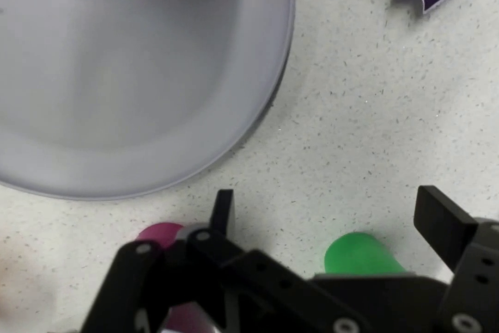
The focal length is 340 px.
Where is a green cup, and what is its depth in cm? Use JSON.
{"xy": [358, 255], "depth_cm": 28.7}
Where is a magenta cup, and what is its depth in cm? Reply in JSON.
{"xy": [161, 233], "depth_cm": 26.6}
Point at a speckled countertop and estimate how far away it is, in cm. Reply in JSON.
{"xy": [337, 152], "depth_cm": 27.6}
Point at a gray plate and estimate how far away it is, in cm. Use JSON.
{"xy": [124, 116], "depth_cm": 23.7}
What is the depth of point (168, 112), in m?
0.240
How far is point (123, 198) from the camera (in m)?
0.248
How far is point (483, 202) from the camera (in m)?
0.319
